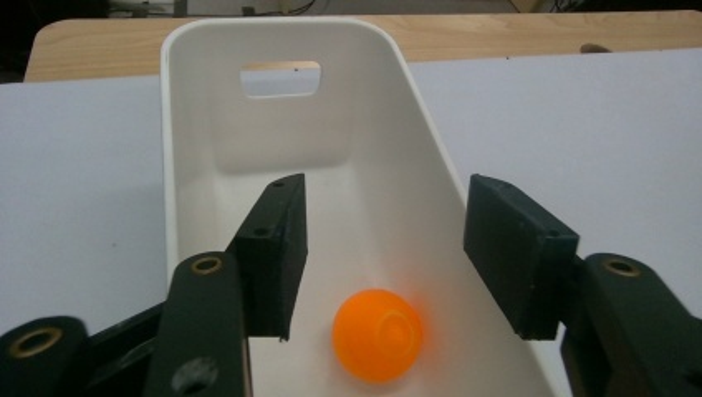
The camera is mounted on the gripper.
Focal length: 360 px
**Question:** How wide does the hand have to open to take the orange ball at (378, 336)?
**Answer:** About 4.4 centimetres.

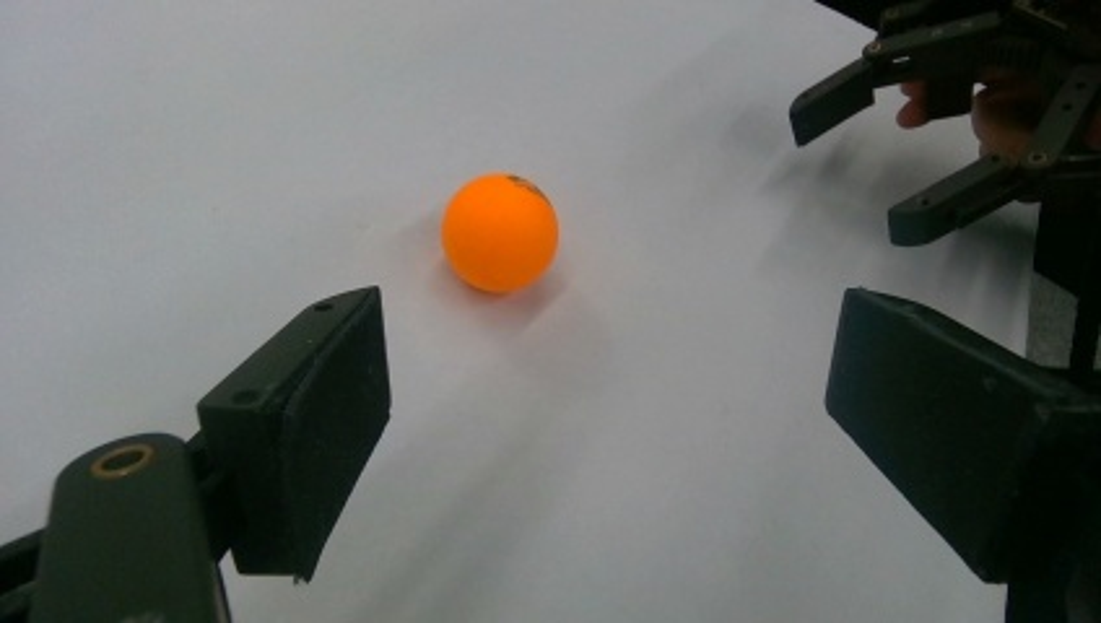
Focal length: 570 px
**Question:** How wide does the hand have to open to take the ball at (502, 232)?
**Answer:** About 3.9 centimetres.

